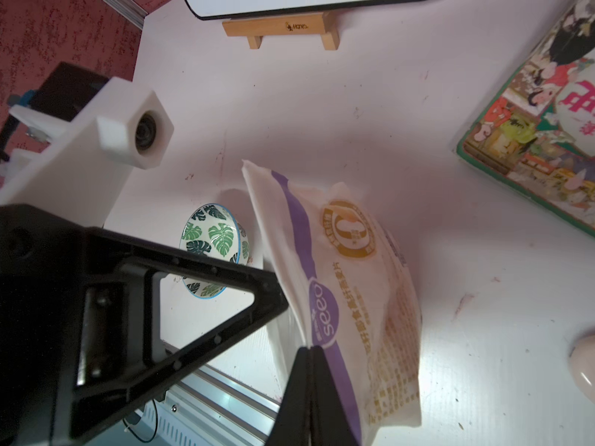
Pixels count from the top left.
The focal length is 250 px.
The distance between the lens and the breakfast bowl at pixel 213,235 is 40.0 centimeters.
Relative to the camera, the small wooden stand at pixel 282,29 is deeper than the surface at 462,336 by 10.3 centimeters.
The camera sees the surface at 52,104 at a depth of 11.0 centimeters.
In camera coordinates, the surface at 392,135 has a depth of 29.1 centimeters.
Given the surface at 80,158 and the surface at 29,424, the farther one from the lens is the surface at 80,158.
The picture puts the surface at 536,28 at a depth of 23.1 centimeters.
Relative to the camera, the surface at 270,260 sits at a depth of 10.6 centimeters.
